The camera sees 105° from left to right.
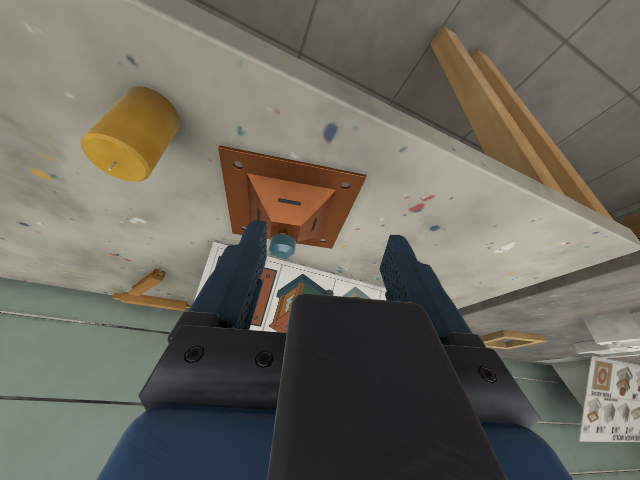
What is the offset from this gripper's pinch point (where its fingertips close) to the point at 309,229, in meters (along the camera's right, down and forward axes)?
(-0.017, -0.017, 0.134)

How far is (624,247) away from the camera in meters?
0.330

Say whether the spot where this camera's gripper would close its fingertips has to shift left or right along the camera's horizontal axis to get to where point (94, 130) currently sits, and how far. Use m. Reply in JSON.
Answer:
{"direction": "left", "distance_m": 0.146}

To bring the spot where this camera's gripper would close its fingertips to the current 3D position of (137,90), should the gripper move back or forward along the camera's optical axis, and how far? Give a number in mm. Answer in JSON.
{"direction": "forward", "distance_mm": 24}

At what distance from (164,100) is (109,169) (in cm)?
7.0

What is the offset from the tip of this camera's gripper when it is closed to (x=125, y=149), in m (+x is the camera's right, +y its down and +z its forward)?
(-0.130, -0.063, 0.001)

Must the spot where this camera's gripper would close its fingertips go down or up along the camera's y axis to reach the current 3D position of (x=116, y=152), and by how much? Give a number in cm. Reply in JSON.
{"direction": "up", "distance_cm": 6.2}

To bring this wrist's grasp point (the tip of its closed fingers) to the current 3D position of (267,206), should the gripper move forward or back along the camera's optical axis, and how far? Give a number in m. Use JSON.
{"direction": "forward", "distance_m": 0.100}

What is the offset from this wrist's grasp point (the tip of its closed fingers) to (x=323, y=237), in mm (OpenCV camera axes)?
(1, -8, 182)

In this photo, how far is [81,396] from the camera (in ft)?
1.672

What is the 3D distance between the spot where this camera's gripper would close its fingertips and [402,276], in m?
0.054

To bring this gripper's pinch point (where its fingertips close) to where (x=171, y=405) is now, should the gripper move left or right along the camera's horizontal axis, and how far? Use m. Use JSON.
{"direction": "left", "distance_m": 0.037}

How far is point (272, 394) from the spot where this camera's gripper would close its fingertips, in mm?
107

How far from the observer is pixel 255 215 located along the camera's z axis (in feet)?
0.951

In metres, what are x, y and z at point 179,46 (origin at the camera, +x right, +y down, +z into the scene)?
(-0.094, -0.130, 0.164)

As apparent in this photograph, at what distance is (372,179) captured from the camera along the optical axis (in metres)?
0.253

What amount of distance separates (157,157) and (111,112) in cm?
3.6

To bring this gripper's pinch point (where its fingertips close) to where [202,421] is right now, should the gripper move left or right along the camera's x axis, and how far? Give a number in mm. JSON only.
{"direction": "left", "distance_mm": 28}

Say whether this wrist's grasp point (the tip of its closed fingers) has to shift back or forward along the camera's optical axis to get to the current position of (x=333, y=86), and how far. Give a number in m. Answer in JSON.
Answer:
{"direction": "forward", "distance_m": 0.037}

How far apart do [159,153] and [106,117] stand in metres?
0.034
